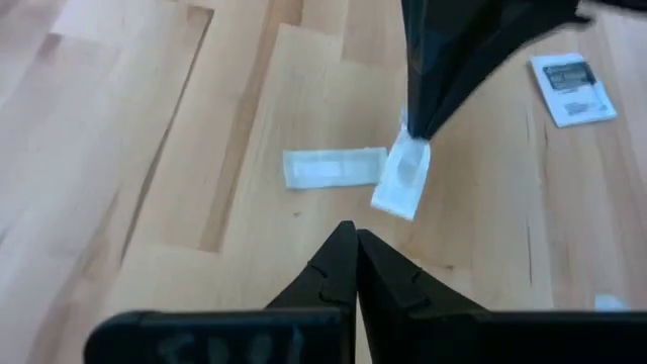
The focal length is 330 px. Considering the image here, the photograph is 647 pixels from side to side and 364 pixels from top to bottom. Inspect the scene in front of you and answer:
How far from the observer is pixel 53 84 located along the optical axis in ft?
0.598

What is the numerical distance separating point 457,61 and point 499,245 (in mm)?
104

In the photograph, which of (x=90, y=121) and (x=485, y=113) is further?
(x=485, y=113)

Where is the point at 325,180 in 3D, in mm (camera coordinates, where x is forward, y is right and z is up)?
(182, -1, 2)

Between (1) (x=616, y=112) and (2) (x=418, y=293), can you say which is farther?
(1) (x=616, y=112)

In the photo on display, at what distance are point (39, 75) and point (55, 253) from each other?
105mm

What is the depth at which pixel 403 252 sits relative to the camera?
0.568 feet

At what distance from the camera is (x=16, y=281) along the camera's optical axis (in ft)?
0.480

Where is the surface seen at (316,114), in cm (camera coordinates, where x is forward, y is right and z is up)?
(19.6, -0.6, 4.2)

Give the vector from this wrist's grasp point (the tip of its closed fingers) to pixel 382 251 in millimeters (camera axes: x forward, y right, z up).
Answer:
(-23, 5, 1)

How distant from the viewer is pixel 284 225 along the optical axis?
0.170m

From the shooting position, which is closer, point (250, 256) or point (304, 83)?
point (250, 256)

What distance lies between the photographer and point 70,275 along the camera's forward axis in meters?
0.150

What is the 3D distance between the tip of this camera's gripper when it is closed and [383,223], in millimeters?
71

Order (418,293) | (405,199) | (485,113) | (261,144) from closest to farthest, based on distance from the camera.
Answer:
(418,293), (405,199), (261,144), (485,113)

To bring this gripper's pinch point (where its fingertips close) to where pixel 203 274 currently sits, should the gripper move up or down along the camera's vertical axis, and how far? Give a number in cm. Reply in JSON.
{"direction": "down", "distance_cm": 2.4}

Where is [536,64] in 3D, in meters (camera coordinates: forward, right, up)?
(0.232, 0.150, 0.086)

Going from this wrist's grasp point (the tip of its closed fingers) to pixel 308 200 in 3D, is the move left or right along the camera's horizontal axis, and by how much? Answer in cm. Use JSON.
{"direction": "left", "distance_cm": 2.0}

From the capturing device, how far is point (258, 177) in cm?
17.8

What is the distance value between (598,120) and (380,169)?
0.533ft

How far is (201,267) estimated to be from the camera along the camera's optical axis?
0.519 ft

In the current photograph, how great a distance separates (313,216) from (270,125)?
60mm

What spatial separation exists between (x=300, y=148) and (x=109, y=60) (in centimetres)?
12.6

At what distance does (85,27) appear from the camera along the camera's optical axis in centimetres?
19.8

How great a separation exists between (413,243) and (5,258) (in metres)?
0.196

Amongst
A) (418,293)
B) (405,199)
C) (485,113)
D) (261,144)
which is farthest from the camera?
(485,113)

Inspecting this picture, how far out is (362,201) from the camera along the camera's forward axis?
180mm
